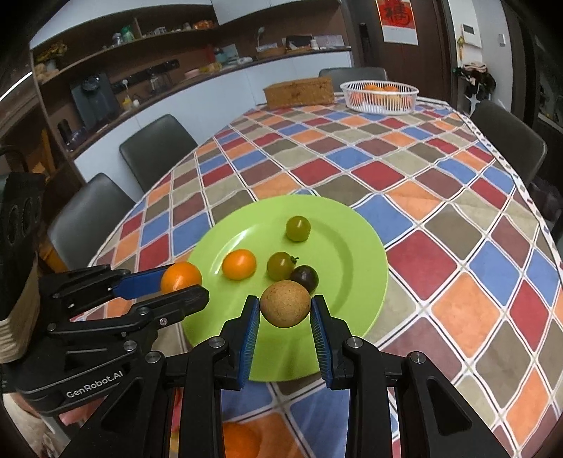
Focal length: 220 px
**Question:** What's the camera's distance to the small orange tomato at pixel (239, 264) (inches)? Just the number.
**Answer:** 8.3

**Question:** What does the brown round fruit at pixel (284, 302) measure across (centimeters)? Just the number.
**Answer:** 2.7

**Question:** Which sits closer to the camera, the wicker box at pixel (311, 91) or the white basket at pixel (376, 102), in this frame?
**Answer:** white basket

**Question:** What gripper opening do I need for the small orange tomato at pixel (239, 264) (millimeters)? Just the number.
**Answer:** 36

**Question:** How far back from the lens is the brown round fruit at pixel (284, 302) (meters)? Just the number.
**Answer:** 0.108

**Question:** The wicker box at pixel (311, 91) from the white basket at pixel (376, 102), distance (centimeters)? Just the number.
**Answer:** 24.5

